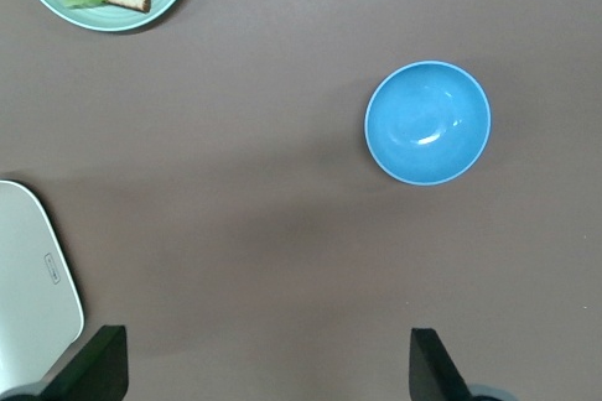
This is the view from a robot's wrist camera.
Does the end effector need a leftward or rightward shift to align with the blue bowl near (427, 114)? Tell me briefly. Relative to the gripper, the blue bowl near (427, 114) is on the right.
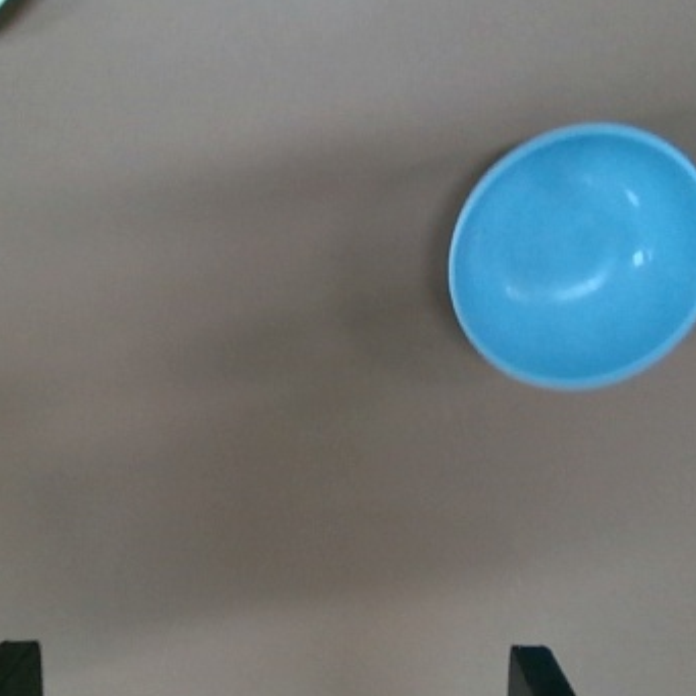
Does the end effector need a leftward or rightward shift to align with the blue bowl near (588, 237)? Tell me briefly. Relative to the gripper, the blue bowl near (588, 237) is on the right.
